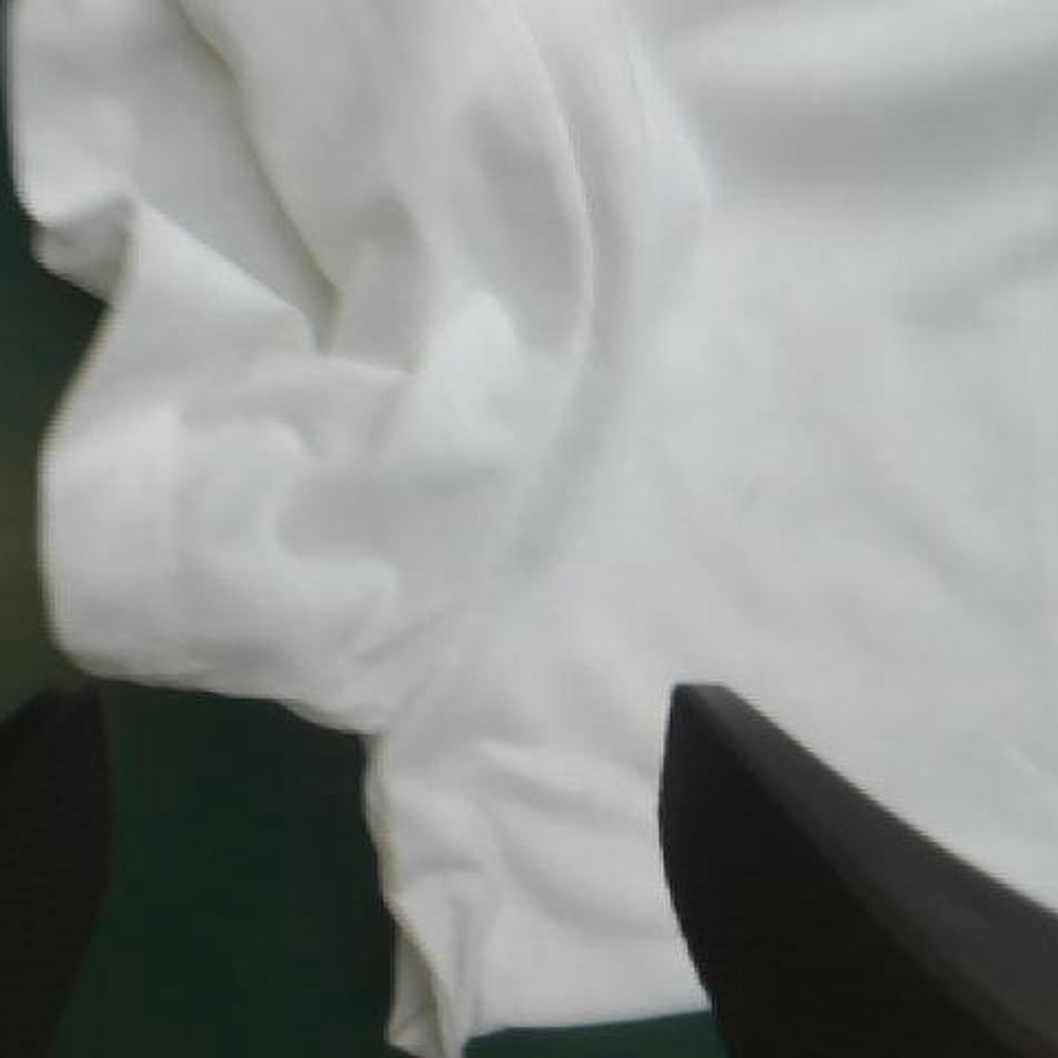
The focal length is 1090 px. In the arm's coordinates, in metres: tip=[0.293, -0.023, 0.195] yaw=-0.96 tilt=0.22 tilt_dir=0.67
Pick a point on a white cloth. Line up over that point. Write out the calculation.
White cloth: at (569, 358)
Where the gripper would land: (393, 553)
Gap right in the picture ≈ 0.038 m
Gap up in the picture ≈ 0.040 m
Picture right, in the arm's axes = (cos(yaw), sin(yaw)) = (cos(-0.96), sin(-0.96)) = (0.574, -0.819)
Picture up, in the arm's axes = (-sin(yaw), cos(yaw)) = (0.819, 0.574)
Move = gap right · picture right + gap up · picture up = 0.038 · (0.574, -0.819) + 0.040 · (0.819, 0.574) = (0.055, -0.008) m
Goal = tip + move = (0.293, -0.023) + (0.055, -0.008) = (0.348, -0.031) m
Length of the move = √(0.055² + (-0.008)²) = 0.056 m
Lined up to begin with (within 0.02 m)? 0.056 ≥ 0.02, so no
